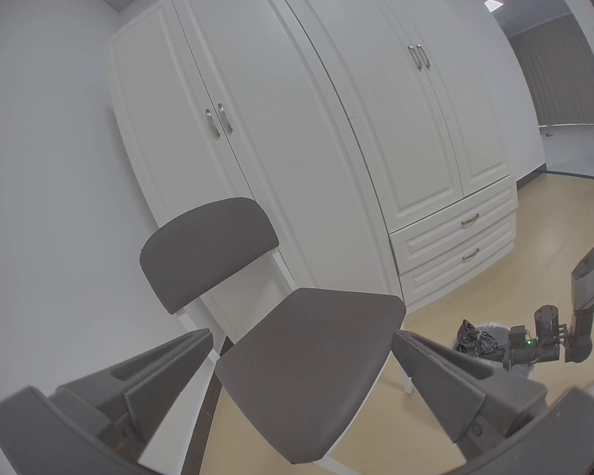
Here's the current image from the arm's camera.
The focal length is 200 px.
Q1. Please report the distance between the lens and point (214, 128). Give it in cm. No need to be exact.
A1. 58 cm.

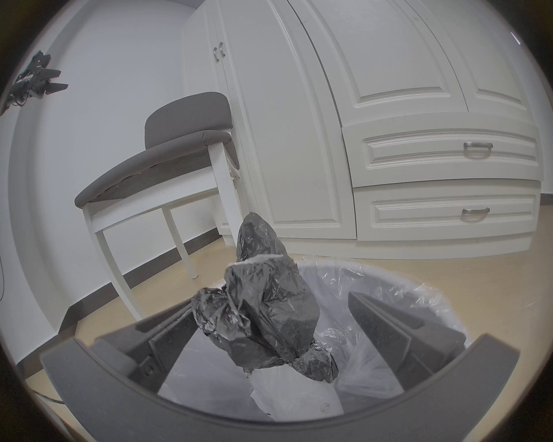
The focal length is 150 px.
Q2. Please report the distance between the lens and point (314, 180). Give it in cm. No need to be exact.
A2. 49 cm.

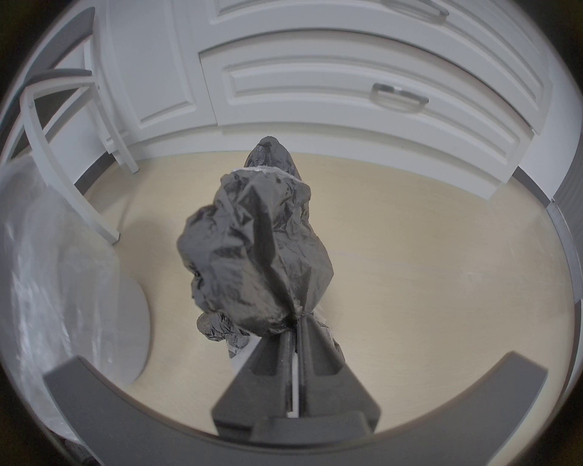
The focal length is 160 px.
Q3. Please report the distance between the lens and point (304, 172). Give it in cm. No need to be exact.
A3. 32 cm.

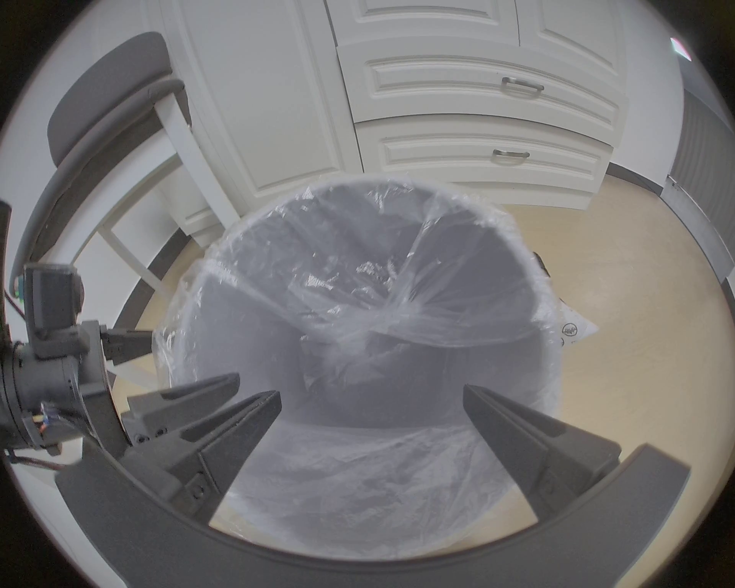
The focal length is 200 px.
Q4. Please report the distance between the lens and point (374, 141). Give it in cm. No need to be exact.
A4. 41 cm.

